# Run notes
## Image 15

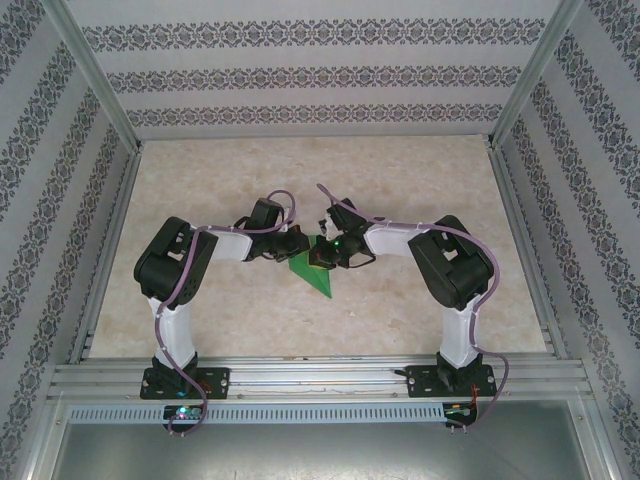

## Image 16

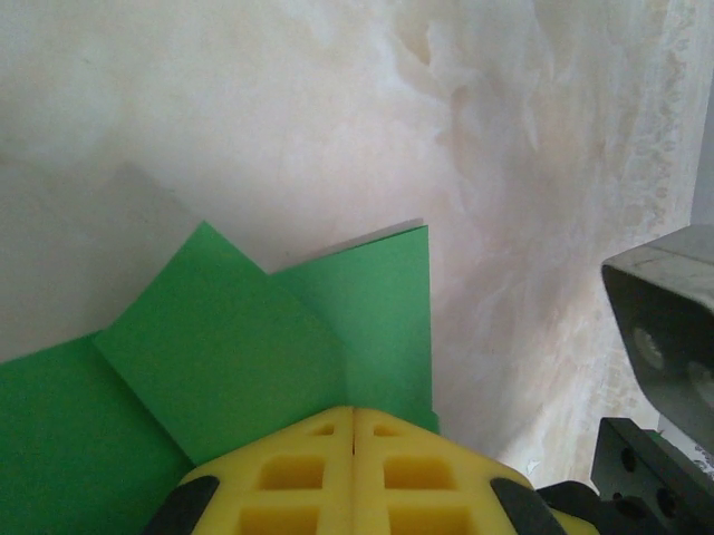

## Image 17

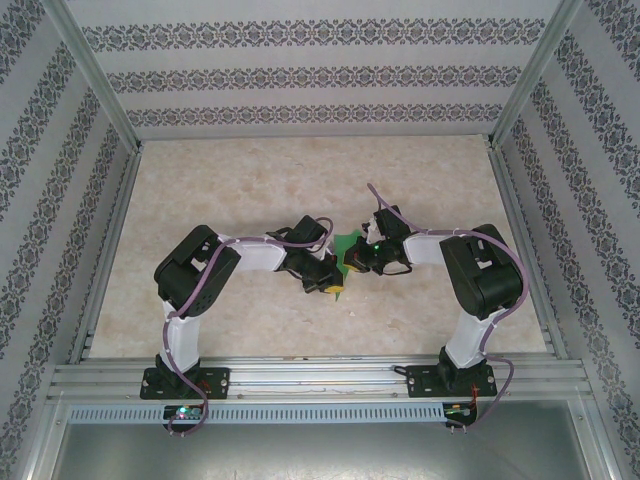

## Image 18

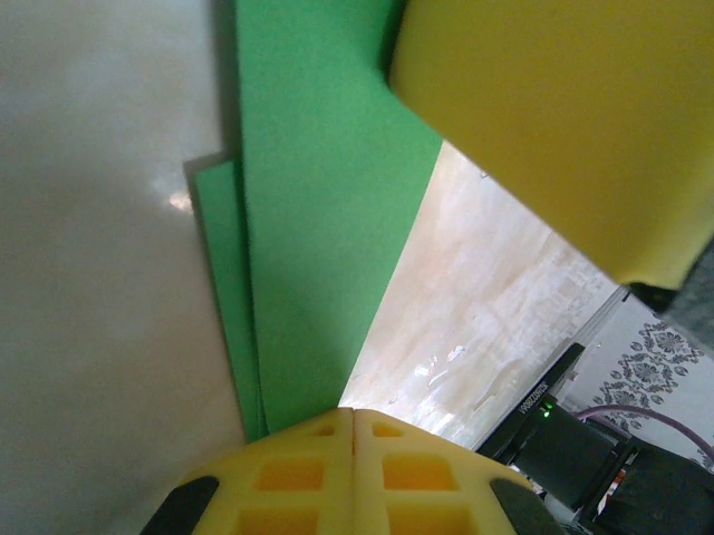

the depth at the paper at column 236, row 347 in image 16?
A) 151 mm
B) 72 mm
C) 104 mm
B
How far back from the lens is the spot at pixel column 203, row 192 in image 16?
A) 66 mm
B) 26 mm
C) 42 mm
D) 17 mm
A
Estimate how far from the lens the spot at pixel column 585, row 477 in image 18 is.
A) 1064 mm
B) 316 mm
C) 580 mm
B
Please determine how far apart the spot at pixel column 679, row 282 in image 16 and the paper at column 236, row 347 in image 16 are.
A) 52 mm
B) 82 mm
B
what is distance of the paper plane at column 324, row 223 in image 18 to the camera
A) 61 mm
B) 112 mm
A
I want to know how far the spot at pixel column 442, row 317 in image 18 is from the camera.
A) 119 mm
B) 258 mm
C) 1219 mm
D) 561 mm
A
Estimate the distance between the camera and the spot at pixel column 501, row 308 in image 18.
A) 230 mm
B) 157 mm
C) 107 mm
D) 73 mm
B
